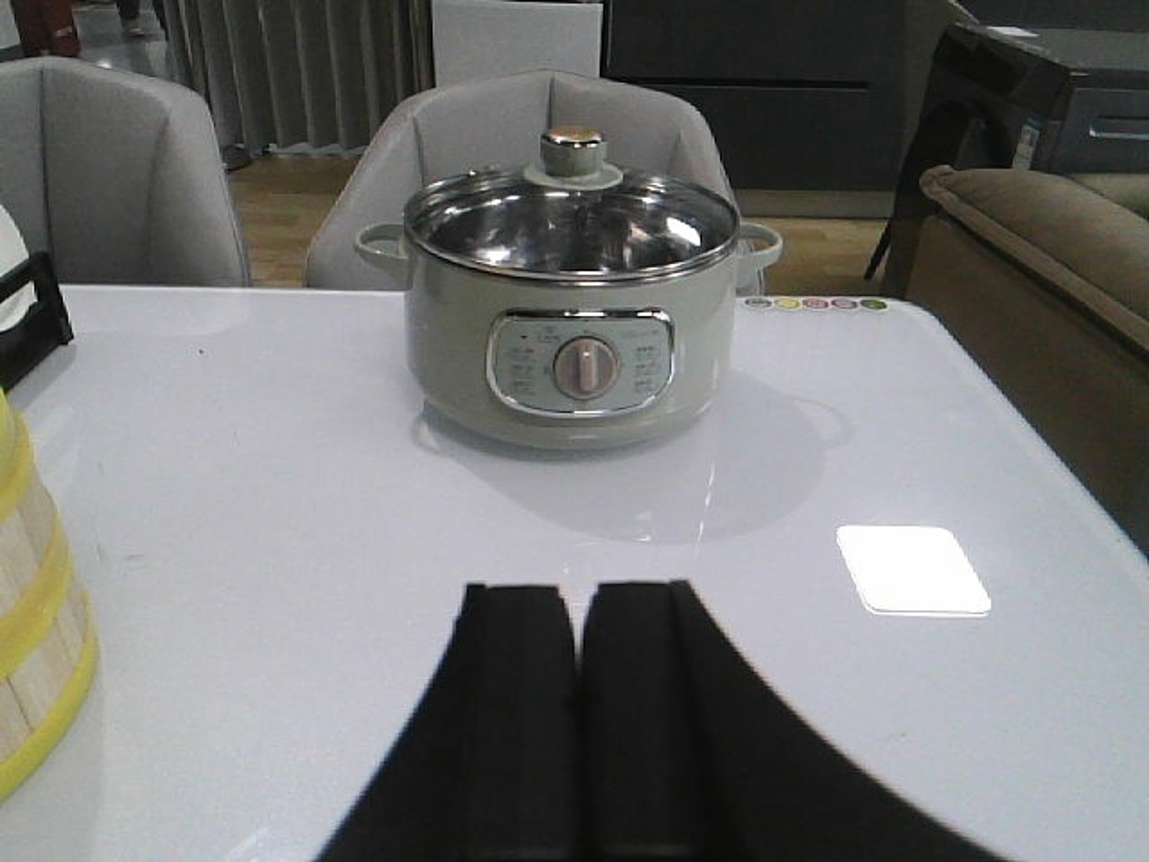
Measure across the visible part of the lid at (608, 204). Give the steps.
Actual span ≈ 23.3 cm
Opposite edges: (408, 204), (731, 204)
Span in the image = 731 - 408 = 323 px
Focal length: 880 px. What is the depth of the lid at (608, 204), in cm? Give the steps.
Depth = focal length · actual span / span in the image = 880 · 23.3 / 323 = 63.5 cm
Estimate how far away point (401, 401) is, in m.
0.680
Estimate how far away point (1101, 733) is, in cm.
42.9
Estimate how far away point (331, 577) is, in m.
0.507
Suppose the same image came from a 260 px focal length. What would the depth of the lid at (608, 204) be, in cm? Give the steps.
Depth = focal length · actual span / span in the image = 260 · 23.3 / 323 = 18.8 cm
